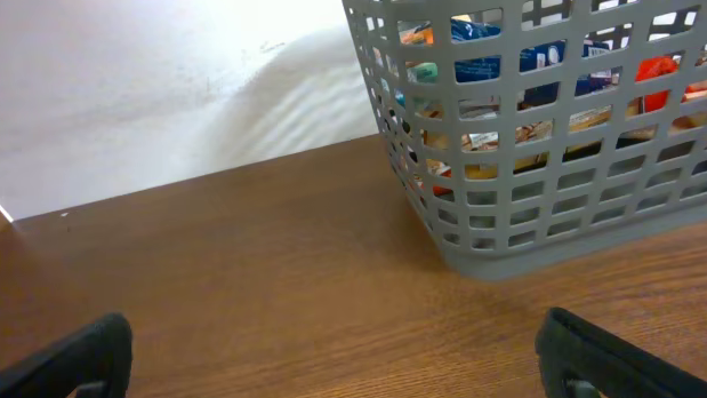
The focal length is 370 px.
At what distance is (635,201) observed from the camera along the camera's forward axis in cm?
27.9

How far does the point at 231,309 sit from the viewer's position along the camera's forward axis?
1.153 ft

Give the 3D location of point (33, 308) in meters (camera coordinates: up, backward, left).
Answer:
(-0.124, -0.414, 0.363)

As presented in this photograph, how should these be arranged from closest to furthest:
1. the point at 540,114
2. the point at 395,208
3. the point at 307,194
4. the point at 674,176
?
the point at 540,114 < the point at 674,176 < the point at 395,208 < the point at 307,194

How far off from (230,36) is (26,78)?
0.300 metres

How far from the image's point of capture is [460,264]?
32.3 cm

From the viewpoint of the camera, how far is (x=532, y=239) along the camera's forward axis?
288 millimetres

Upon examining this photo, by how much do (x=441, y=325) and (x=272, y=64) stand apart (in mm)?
444

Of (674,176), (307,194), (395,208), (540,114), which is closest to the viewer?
(540,114)

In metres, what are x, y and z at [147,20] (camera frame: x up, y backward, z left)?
(0.248, -0.509, 0.285)

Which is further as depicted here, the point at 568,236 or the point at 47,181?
the point at 47,181

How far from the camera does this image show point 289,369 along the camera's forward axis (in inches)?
11.18

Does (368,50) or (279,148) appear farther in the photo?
(279,148)

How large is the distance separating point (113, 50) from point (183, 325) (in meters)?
0.416

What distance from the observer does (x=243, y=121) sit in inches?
23.38

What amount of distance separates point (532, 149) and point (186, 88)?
509 millimetres

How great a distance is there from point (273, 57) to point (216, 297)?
1.179 feet

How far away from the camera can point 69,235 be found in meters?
0.547

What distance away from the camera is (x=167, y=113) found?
0.573 meters

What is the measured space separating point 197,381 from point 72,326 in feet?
0.609

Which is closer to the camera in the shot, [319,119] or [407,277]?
[407,277]

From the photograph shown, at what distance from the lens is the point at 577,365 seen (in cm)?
7.9

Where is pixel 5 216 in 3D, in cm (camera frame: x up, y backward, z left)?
(-3.0, -62.8, 59.9)
